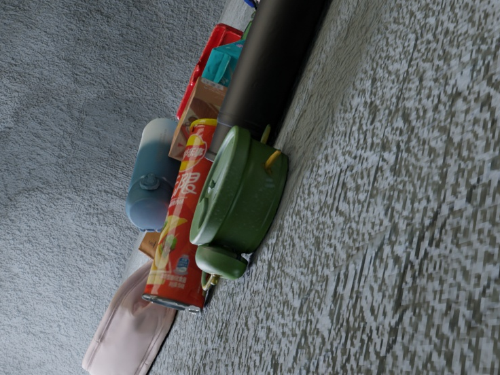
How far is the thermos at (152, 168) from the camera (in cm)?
83.2
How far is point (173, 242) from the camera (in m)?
0.683
